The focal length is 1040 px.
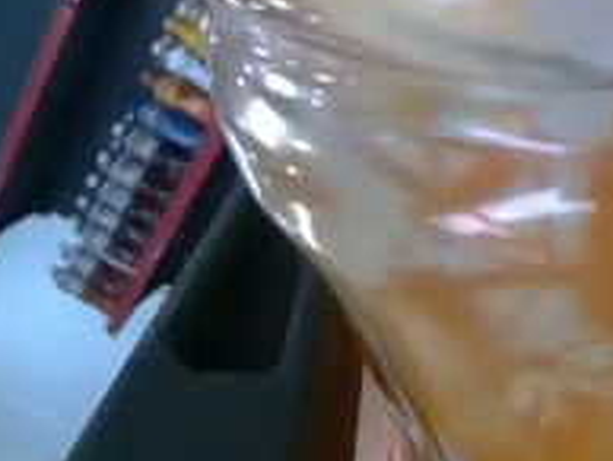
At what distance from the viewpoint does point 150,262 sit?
2.397m

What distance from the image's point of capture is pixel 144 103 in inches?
88.43

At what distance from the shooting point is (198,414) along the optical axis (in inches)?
3.26

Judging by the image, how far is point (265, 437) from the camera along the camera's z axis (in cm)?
8.0
